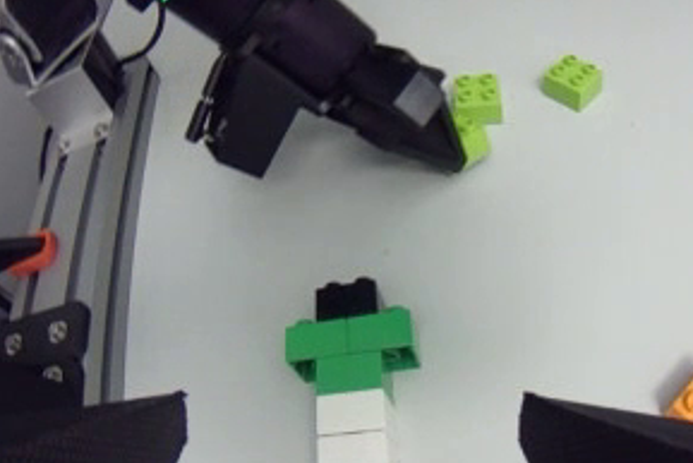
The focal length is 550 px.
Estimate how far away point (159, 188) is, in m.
0.396
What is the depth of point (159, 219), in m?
0.378
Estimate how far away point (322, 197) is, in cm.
35.3
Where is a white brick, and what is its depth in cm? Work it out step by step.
Position in the image: (358, 411)
Edge pixels: (318, 415), (390, 409)
Size in the image = √((390 − 318)² + (415 − 409)²) = 72 px
True size ≈ 3.3 cm
Distance from the camera = focal length × true size / size in the image = 550 × 3.3 / 72 = 25.2 cm
